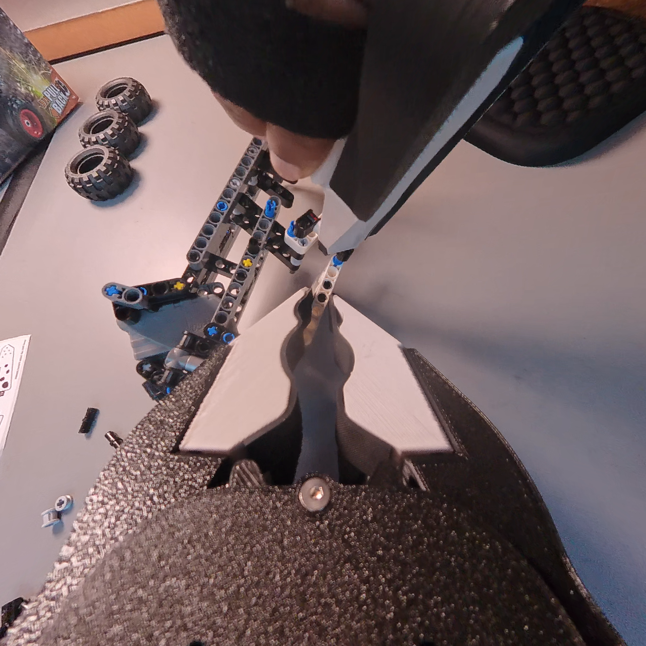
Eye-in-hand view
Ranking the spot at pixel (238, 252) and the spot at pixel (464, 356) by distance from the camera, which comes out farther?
The spot at pixel (238, 252)
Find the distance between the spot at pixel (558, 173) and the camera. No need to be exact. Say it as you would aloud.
Twenty centimetres
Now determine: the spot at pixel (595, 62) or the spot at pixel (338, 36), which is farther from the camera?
The spot at pixel (595, 62)
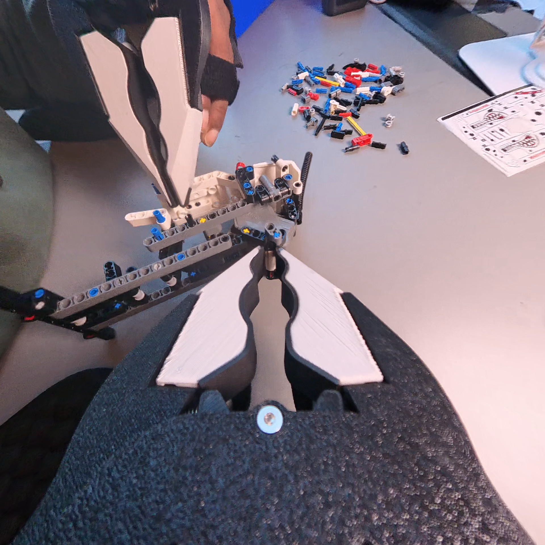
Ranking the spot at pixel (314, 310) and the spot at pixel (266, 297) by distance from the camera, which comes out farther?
The spot at pixel (266, 297)
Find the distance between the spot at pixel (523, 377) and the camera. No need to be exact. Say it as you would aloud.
Sixteen centimetres
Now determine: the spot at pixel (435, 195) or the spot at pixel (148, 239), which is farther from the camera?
The spot at pixel (435, 195)
